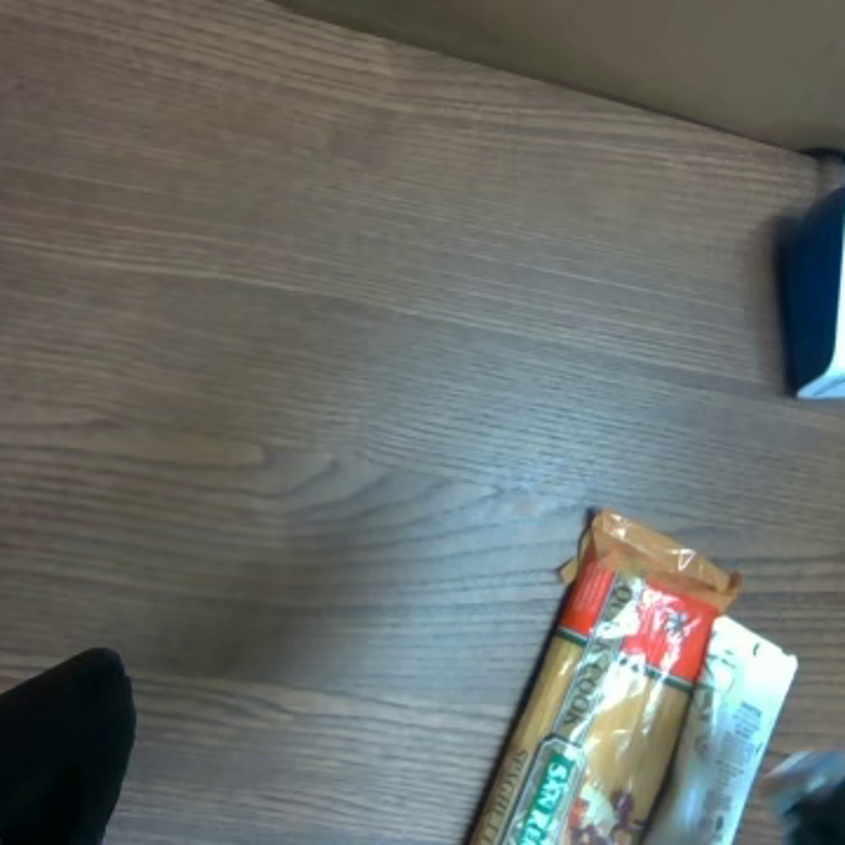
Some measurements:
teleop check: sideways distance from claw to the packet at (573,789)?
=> right: 2.7 cm
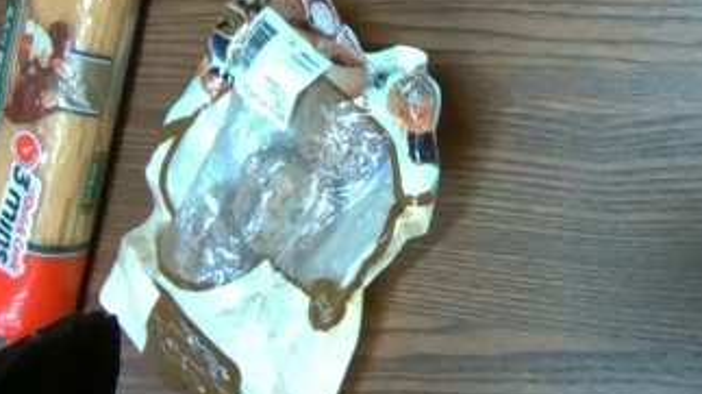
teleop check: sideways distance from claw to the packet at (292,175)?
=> left: 7.0 cm
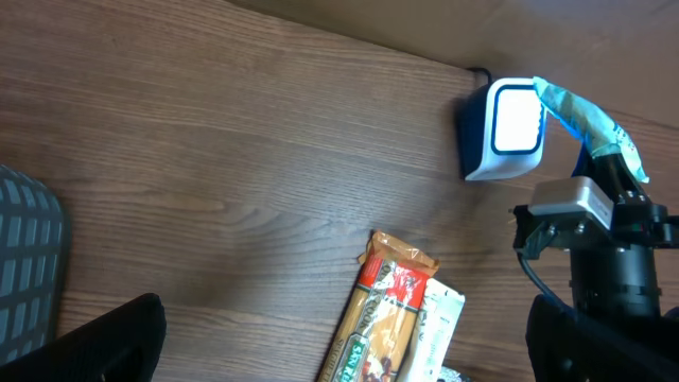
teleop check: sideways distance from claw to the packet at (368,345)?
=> right: 3.2 cm
